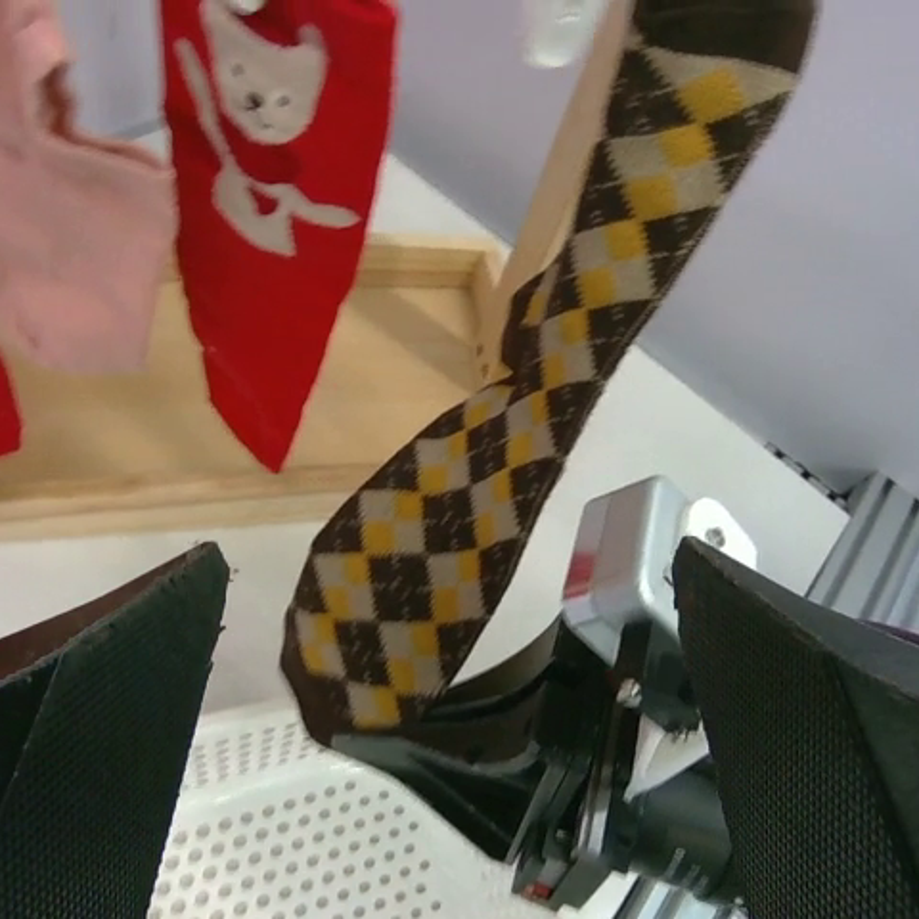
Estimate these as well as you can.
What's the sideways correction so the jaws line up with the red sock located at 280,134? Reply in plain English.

For the red sock located at 280,134: 4.8 cm to the left.

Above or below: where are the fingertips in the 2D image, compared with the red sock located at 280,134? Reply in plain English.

In the 2D image, the fingertips are below the red sock located at 280,134.

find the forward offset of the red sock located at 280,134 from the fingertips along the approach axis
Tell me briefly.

13.3 cm along the approach axis.

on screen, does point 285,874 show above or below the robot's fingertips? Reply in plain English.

Point 285,874 appears below the robot's fingertips in the picture.

